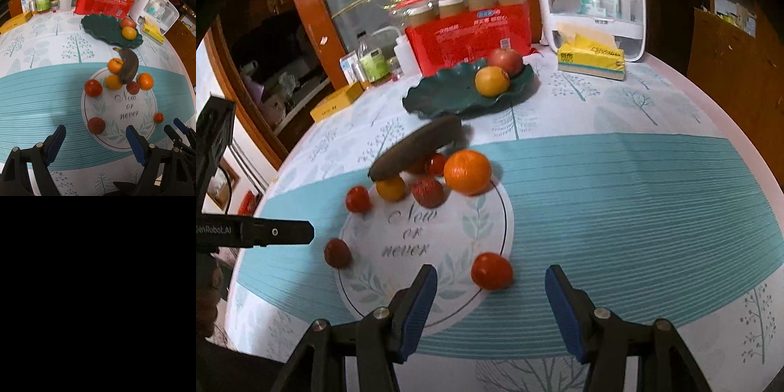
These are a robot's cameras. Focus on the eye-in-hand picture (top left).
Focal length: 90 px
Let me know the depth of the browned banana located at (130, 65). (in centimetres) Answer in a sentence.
The camera is separated from the browned banana located at (130, 65) by 16.1 centimetres.
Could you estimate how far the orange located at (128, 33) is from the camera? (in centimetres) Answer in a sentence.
The orange located at (128, 33) appears at a camera distance of 23.6 centimetres.
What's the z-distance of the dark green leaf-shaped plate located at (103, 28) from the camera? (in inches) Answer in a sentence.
The dark green leaf-shaped plate located at (103, 28) has a depth from the camera of 10.2 inches.
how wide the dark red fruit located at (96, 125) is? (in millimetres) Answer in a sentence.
Edge to edge, the dark red fruit located at (96, 125) spans 31 millimetres.
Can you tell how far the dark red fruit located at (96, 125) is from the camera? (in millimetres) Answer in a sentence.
The dark red fruit located at (96, 125) has a depth from the camera of 153 millimetres.
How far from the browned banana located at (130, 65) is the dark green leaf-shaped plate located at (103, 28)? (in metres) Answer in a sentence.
The 3D distance between the dark green leaf-shaped plate located at (103, 28) and the browned banana located at (130, 65) comes to 0.224 metres.
